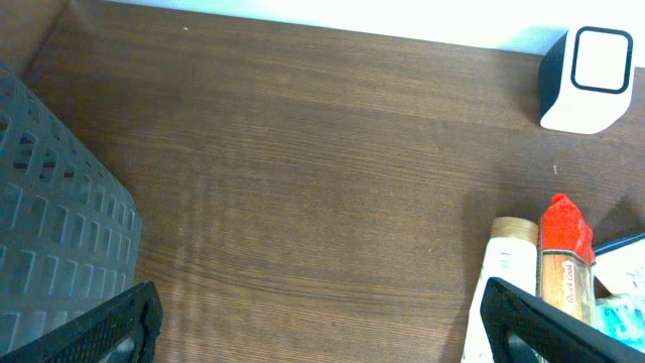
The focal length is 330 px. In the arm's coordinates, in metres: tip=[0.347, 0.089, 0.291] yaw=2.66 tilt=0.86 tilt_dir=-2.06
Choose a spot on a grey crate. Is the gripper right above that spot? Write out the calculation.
Grey crate: pixel (71, 220)
Where the gripper would land: (317, 315)
Gap right in the picture ≈ -0.203 m
Gap up in the picture ≈ 0.067 m
Picture right, in the arm's axes = (cos(yaw), sin(yaw)) = (cos(2.66), sin(2.66)) = (-0.886, 0.463)
Picture up, in the arm's axes = (-sin(yaw), cos(yaw)) = (-0.463, -0.886)
Move = gap right * picture right + gap up * picture up = -0.203 * (-0.886, 0.463) + 0.067 * (-0.463, -0.886) = (0.149, -0.153) m
Goal = tip + move = (0.347, 0.089) + (0.149, -0.153) = (0.496, -0.064) m
Distance to move = sqrt(0.149^2 + (-0.153)^2) = 0.214 m
Lined up (within 0.02 m)? 0.214 >= 0.02, so no
